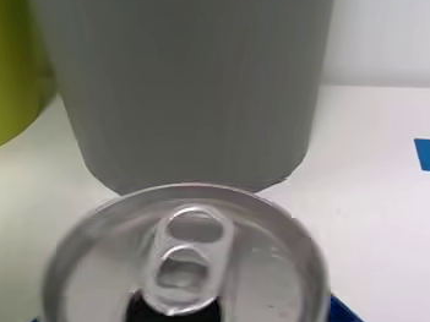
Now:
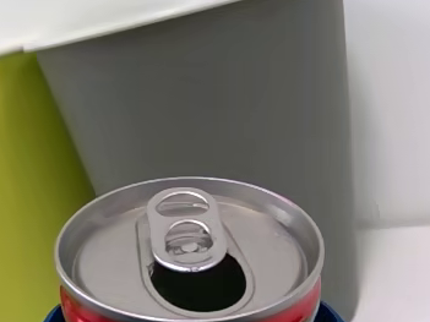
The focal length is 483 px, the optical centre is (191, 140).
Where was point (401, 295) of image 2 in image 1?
[354, 145]
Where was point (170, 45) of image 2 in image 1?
out of view
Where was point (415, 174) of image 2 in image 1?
[388, 28]
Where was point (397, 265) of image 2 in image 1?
[352, 118]
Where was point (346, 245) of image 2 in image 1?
[316, 74]
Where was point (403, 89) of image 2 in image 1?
out of view
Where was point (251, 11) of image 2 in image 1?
out of view
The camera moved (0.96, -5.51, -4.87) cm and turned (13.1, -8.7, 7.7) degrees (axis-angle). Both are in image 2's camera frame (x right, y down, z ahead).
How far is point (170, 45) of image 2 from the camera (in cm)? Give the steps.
Same point in image 1: out of view, so can't triangulate
Estimated depth ~ 22.0 cm
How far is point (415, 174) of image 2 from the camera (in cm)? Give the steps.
Same point in image 1: (388, 28)
Lens distortion: small
With the camera's turn undone = (388, 28) rotated by (-13.1, 8.7, -7.7) degrees = (461, 105)
Shift in y = 105 - 174 = -69 px
Pixels from centre = 105 - 140 = -35 px
Depth = (focal length * move down - pixels from centre * move ahead) / shift = (483 * (-5.51) - (-35) * (-4.87)) / (-69) = (-2661.33 - 170.45) / (-69) = -2831.78 / (-69) = 41.0 cm
